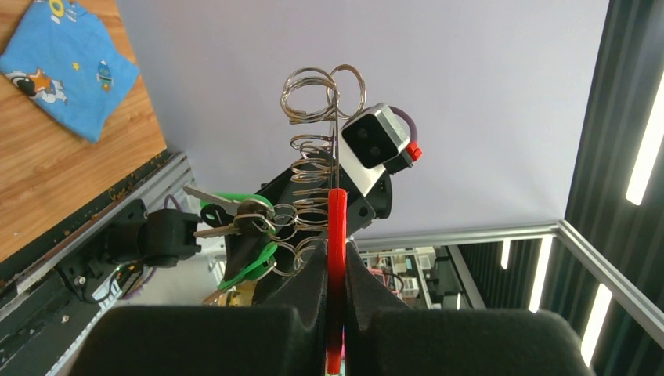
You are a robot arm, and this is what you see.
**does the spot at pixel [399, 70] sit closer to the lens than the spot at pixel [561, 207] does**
Yep

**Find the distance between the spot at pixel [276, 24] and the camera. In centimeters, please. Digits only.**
67.6

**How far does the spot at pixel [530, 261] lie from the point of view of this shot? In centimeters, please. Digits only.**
336.8

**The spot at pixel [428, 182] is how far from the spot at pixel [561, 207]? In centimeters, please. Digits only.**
34.8

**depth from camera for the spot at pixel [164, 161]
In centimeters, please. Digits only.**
75.5

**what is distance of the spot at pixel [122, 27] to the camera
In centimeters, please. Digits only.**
62.7

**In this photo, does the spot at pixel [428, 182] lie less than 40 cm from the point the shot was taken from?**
Nope

